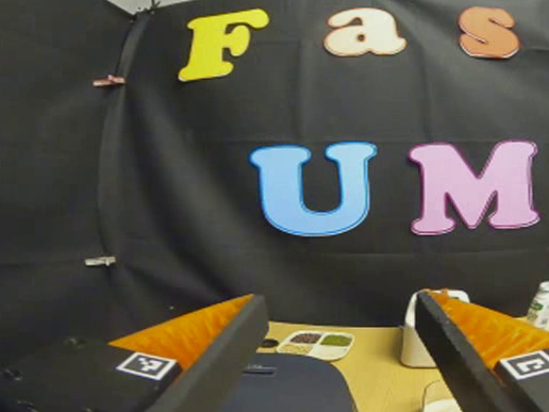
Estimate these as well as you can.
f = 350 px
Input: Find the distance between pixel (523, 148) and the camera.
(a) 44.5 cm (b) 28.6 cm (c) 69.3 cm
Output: (c) 69.3 cm
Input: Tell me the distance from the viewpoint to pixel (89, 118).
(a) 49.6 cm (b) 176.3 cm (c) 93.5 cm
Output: (c) 93.5 cm
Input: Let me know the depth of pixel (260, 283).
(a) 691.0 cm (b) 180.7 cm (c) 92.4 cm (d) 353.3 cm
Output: (c) 92.4 cm
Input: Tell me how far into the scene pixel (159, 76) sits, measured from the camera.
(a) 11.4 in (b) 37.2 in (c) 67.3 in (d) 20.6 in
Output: (b) 37.2 in
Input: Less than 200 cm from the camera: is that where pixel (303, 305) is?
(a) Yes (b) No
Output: (a) Yes
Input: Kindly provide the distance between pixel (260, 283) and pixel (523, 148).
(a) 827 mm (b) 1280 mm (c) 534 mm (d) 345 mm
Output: (a) 827 mm
